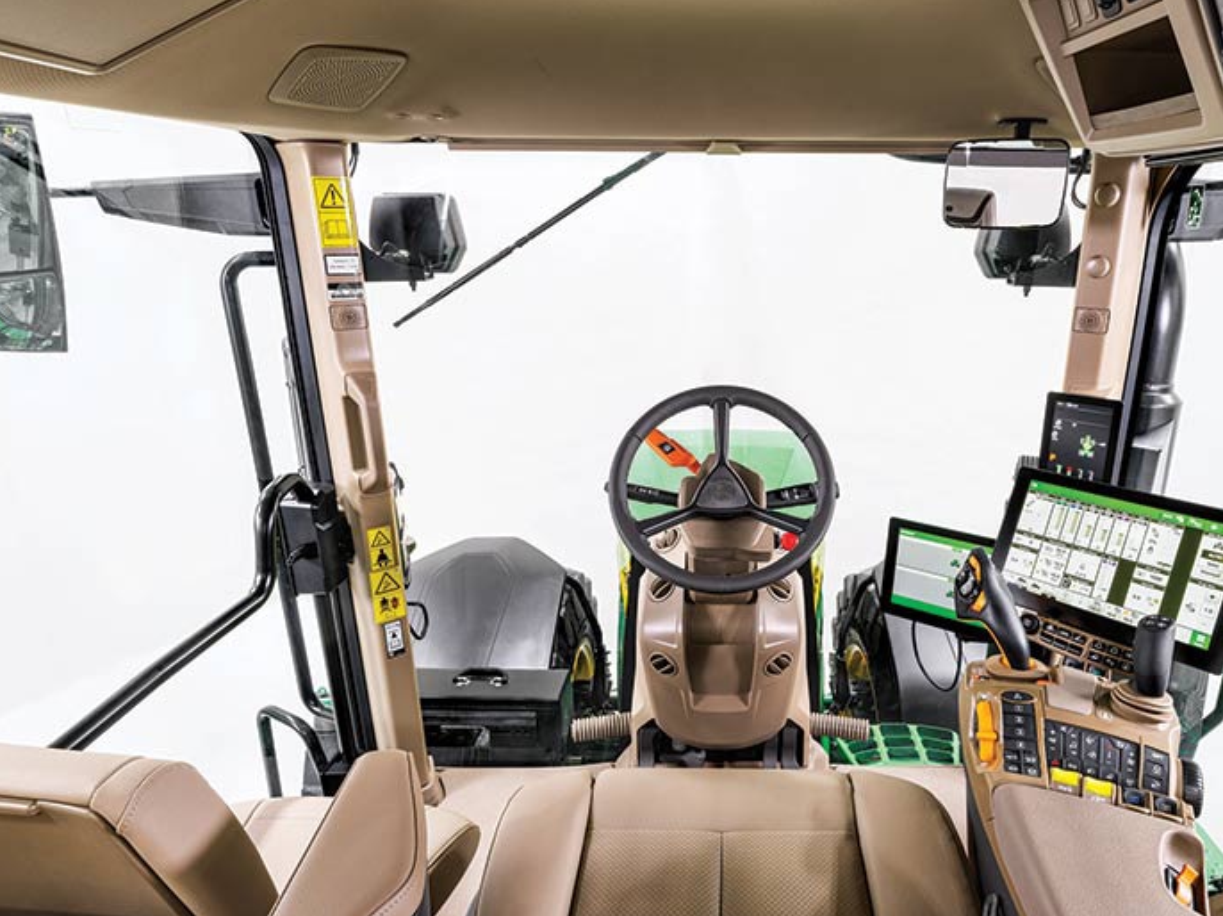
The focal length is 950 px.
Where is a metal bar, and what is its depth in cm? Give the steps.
Position in the image: (264, 448)
Endpoints: (230, 259), (311, 711)
Size in pixels = √((311 − 230)² + (711 − 259)²) = 459 px
Actual size ≈ 79.6 cm
Distance = focal length × actual size ÷ size in pixels = 950 × 79.6 ÷ 459 = 164.7 cm
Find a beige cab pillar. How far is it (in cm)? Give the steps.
Position in the image: (355, 437)
Endpoints: (311, 141), (426, 799)
Size in pixels = √((426 − 311)² + (799 − 141)²) = 668 px
Actual size ≈ 114.4 cm
Distance = focal length × actual size ÷ size in pixels = 950 × 114.4 ÷ 668 = 162.7 cm
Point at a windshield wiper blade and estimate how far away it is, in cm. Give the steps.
Position in the image: (532, 234)
Endpoints: (393, 327), (662, 152)
Size in pixels = √((662 − 393)² + (327 − 152)²) = 321 px
Actual size ≈ 56.1 cm
Distance = focal length × actual size ÷ size in pixels = 950 × 56.1 ÷ 321 = 166.0 cm
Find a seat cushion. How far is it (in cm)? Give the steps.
Position in the image: (726, 865)
Endpoints: (489, 861), (967, 868)
Size in pixels = √((967 − 489)² + (868 − 861)²) = 478 px
Actual size ≈ 56.9 cm
Distance = focal length × actual size ÷ size in pixels = 950 × 56.9 ÷ 478 = 113.1 cm
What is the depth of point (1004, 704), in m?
1.234
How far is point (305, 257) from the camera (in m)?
1.567
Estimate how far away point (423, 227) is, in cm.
162.4
